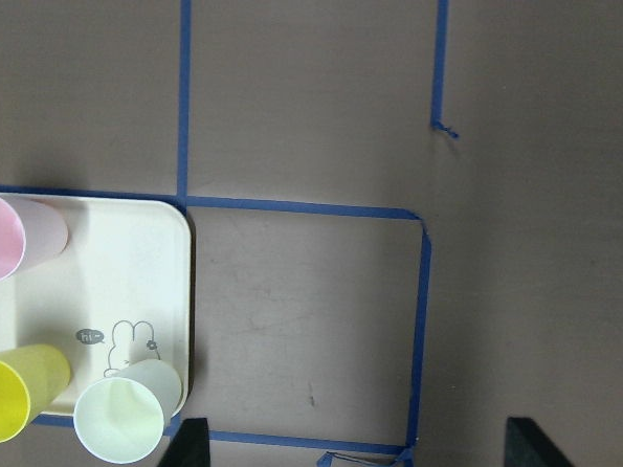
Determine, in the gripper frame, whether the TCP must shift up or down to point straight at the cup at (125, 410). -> down
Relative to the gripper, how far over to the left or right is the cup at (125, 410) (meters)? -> left by 0.211 meters
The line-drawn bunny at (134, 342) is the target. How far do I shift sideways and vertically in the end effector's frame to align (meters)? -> left by 0.206 meters and down by 0.070 meters
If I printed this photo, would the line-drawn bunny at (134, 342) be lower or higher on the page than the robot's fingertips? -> higher
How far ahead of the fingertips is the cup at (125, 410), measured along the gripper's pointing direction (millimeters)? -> 303 millimeters
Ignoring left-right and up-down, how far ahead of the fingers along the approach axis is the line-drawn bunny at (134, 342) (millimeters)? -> 322 millimeters
